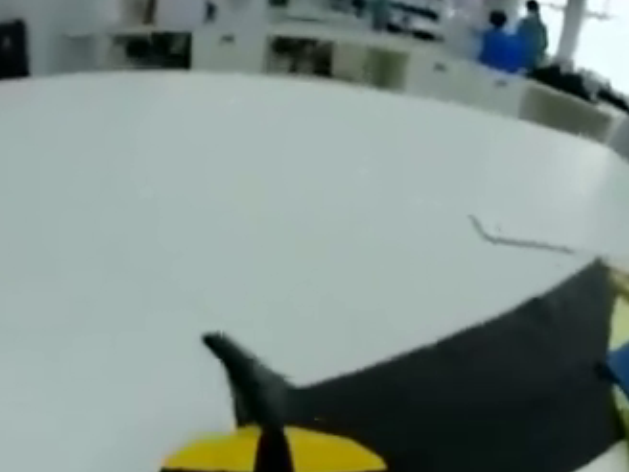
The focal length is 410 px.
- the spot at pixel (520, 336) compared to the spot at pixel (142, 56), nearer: spot at pixel (520, 336)
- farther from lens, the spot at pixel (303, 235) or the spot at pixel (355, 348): spot at pixel (303, 235)
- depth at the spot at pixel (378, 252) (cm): 34.5
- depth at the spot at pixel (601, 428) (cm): 20.0
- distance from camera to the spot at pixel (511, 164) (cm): 61.4
